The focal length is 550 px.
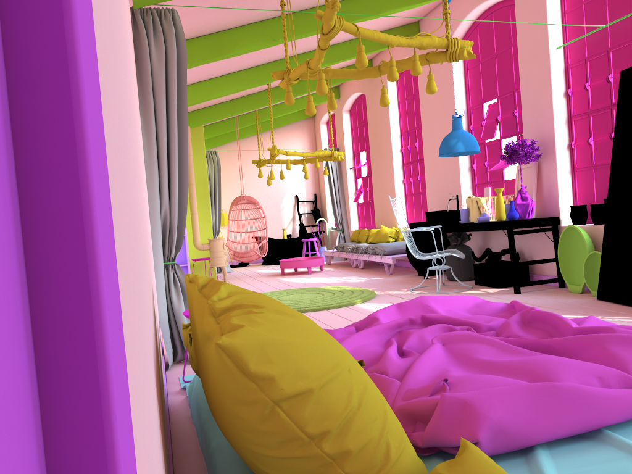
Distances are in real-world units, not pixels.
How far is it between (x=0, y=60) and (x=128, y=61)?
1.39 m

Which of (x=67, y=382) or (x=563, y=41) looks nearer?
(x=67, y=382)

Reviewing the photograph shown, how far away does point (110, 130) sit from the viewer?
0.40m

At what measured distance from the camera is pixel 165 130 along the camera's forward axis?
13.9ft

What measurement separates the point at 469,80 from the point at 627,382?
22.9 ft

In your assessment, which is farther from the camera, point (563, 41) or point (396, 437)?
point (563, 41)

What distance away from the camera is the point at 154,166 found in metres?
4.20

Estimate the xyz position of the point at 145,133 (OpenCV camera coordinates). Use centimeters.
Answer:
(-131, -85, 422)

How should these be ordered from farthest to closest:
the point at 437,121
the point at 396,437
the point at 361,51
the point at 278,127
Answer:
the point at 278,127, the point at 437,121, the point at 361,51, the point at 396,437

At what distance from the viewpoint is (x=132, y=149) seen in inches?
38.6

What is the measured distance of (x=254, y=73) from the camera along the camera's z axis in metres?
8.23

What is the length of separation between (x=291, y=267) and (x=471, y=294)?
463cm

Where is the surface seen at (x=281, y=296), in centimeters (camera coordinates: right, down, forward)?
(-45, 69, 711)

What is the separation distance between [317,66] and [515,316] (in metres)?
3.11

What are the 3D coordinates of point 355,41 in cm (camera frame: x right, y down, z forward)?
(63, -320, 868)

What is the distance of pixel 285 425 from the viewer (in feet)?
4.06

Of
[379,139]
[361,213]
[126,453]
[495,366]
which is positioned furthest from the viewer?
[361,213]

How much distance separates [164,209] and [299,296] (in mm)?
2986

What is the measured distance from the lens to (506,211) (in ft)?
21.2

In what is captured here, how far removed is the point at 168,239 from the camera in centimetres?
427

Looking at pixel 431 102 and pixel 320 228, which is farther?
pixel 320 228

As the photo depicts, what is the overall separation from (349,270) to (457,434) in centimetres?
883

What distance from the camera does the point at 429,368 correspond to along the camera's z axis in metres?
2.12
